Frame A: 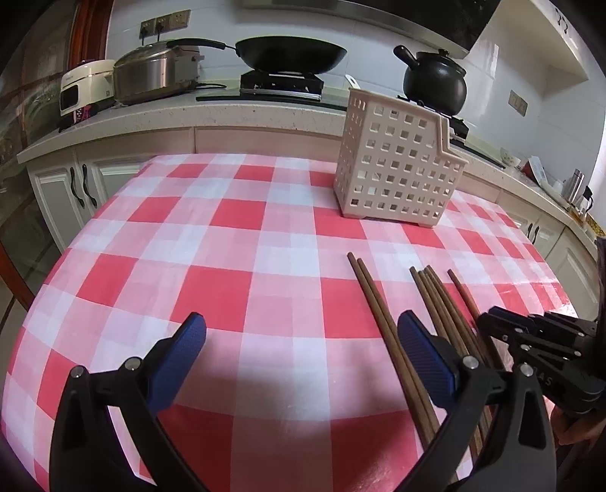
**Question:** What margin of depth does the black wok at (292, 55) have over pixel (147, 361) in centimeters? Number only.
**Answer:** 34.6

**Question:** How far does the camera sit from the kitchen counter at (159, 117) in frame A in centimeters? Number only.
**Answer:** 31.8

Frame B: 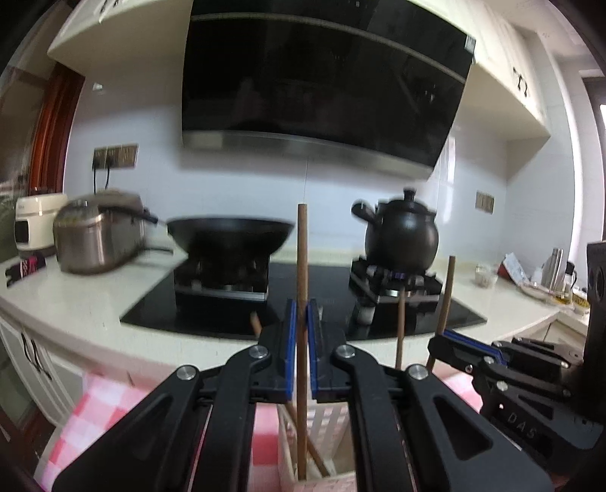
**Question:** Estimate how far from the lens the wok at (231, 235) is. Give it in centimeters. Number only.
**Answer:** 41.7

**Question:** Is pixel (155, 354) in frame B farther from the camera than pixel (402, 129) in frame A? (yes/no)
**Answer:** yes

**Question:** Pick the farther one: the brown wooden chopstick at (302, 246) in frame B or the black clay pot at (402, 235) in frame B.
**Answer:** black clay pot

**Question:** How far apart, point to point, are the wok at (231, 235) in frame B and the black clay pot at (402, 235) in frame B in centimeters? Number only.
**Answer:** 38.5

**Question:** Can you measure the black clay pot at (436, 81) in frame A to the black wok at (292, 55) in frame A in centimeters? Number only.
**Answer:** 40.0

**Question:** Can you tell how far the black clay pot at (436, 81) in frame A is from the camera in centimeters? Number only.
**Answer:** 44.7

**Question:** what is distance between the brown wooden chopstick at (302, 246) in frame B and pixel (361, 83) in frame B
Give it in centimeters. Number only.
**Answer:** 66.3

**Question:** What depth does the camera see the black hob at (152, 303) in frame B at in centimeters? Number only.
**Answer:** 37.7

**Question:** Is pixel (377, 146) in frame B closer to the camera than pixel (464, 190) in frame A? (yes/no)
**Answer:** no

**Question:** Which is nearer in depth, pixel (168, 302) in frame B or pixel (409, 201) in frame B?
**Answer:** pixel (168, 302) in frame B

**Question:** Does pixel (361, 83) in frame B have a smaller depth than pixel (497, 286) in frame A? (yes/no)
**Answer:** no

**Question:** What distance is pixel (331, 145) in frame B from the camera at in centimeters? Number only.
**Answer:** 68.8

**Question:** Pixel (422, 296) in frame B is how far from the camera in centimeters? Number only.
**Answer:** 55.2

